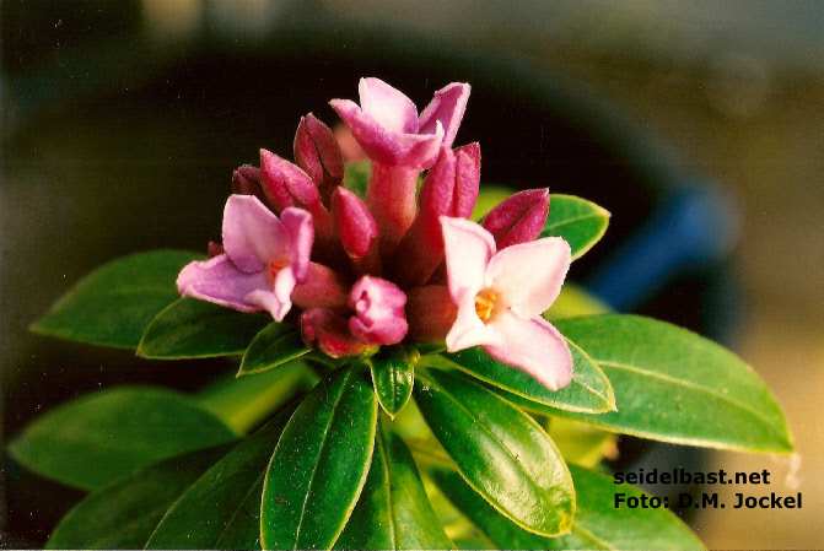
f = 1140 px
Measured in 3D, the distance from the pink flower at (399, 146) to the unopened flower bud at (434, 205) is 7 mm.
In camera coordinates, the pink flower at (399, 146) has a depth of 102 mm.
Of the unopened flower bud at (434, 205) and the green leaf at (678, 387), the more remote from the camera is the green leaf.
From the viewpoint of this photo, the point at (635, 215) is 183 mm away.
